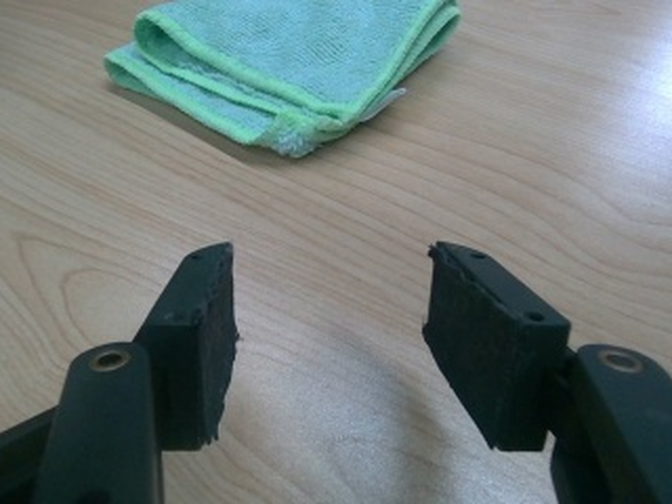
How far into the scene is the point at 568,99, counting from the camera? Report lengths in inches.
8.2 inches
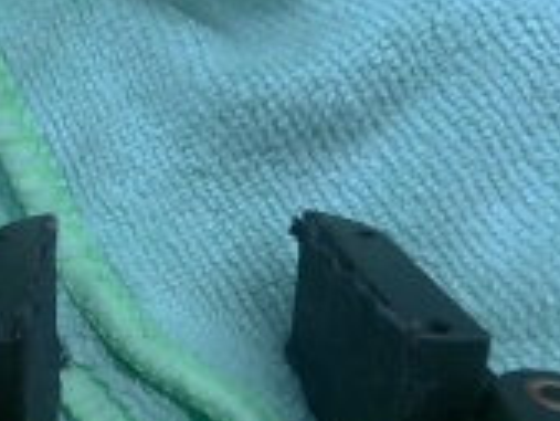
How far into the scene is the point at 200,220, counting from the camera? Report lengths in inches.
4.0 inches
